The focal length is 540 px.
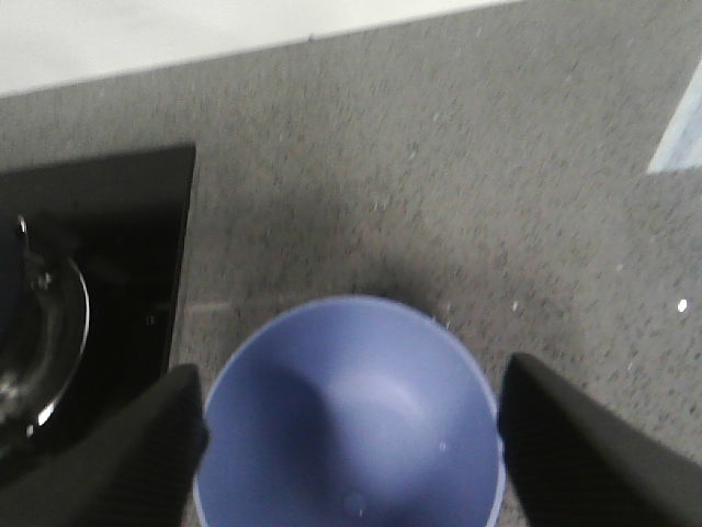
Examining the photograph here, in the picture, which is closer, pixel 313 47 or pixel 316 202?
pixel 316 202

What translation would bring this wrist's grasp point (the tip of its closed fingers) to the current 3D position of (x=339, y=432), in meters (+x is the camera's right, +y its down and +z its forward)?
(-0.010, 0.075, 0.204)

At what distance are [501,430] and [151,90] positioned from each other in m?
0.483

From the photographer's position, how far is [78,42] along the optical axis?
494 millimetres

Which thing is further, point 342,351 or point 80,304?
point 80,304

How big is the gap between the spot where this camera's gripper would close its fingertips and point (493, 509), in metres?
0.144

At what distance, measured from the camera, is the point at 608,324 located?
0.327 meters

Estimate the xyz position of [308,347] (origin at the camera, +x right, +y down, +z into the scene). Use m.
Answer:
(-0.028, 0.057, 0.320)

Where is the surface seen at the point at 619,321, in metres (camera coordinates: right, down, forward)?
(0.159, 0.042, 0.327)

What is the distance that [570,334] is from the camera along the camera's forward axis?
0.329 m

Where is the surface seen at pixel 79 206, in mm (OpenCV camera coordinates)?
(-229, -37, 449)

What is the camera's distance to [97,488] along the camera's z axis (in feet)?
0.231

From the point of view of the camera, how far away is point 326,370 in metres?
0.333

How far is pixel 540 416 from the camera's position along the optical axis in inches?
3.79

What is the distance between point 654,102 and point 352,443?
319 millimetres

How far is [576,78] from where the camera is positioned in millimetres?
416

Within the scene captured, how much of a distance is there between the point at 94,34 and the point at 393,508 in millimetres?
463

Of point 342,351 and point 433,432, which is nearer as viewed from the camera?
point 433,432

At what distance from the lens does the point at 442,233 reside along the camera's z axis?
37.7 cm

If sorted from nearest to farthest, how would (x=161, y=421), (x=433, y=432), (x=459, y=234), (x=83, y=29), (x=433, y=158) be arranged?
1. (x=161, y=421)
2. (x=433, y=432)
3. (x=459, y=234)
4. (x=433, y=158)
5. (x=83, y=29)

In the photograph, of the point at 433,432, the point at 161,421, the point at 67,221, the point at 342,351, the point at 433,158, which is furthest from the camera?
the point at 67,221

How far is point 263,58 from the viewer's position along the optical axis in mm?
494

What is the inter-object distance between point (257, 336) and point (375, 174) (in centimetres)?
17.3

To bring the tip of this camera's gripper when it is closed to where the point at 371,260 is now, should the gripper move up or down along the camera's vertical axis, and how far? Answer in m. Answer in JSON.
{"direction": "up", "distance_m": 0.026}

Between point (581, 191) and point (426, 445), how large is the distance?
201 millimetres

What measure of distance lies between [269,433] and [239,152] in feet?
0.785

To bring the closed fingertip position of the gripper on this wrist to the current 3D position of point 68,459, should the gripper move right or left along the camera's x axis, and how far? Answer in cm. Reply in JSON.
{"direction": "left", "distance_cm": 4.2}
